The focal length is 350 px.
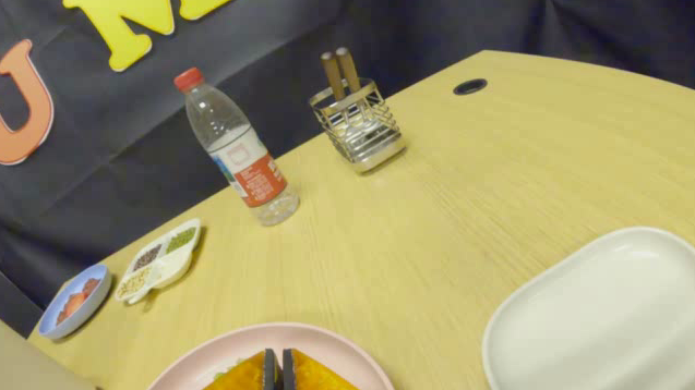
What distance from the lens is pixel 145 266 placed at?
486mm

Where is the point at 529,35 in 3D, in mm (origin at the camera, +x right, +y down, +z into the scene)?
(497, -469, 735)

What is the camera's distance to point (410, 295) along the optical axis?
0.253 meters

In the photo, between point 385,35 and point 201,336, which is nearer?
point 201,336

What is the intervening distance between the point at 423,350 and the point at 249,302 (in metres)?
0.198

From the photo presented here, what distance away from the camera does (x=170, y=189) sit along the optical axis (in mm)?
767

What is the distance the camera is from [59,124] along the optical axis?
0.624 metres

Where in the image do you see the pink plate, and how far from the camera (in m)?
(198, 356), 0.236 m

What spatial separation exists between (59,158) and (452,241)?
887 millimetres

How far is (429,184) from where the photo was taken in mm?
367

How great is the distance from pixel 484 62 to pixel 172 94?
26.19 inches

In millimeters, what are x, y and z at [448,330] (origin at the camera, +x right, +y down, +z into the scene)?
(70, 101, 209)

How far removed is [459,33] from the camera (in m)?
0.745

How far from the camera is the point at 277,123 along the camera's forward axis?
30.40 inches

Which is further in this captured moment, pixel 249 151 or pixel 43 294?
pixel 43 294

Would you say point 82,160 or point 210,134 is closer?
point 210,134

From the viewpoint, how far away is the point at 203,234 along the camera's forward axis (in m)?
0.539

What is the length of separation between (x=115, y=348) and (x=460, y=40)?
0.977m
